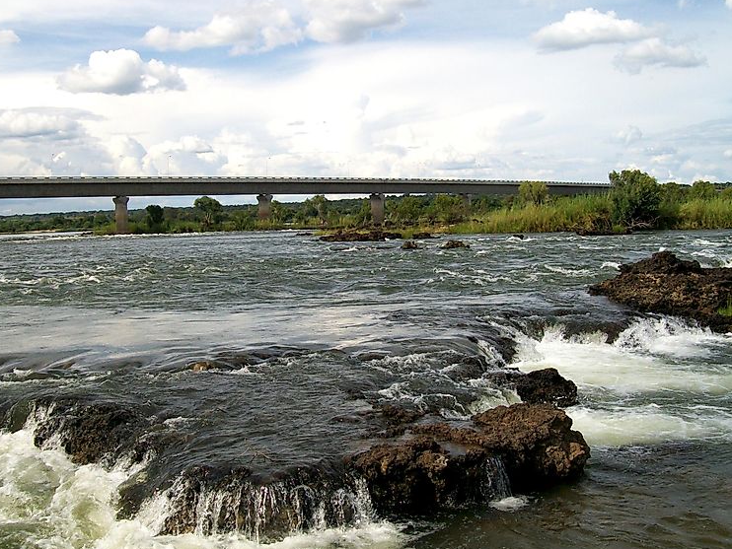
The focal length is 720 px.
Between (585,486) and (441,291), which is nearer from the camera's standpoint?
(585,486)

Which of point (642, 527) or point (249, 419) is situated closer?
point (642, 527)

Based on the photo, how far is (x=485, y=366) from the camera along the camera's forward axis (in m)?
15.0

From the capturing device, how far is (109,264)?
44.6 metres

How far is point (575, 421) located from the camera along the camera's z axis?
11.8 meters

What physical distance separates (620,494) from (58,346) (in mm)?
13564

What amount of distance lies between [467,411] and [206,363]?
18.6 feet

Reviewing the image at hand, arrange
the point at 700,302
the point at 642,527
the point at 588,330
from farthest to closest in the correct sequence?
the point at 700,302
the point at 588,330
the point at 642,527

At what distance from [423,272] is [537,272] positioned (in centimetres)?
538

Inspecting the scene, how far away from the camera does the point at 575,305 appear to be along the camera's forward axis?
22486 millimetres

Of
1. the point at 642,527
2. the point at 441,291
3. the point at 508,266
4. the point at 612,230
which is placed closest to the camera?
the point at 642,527

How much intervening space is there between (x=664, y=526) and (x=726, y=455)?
2.75 meters

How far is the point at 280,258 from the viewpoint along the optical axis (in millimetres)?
46144

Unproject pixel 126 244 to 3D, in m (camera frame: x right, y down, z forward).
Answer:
(-24.28, -3.00, 73.12)

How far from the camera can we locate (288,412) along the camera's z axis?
11.4 meters

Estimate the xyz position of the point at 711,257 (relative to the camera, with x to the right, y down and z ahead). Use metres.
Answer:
(17.66, -0.86, 37.01)

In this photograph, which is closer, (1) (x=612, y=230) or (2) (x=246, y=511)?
(2) (x=246, y=511)

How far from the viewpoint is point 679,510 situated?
8.53 meters

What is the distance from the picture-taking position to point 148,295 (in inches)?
1146

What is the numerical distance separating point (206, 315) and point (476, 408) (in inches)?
496

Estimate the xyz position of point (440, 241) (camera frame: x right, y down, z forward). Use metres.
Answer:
(6.32, -2.77, 61.34)

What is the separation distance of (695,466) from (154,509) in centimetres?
706

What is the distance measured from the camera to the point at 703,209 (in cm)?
7072
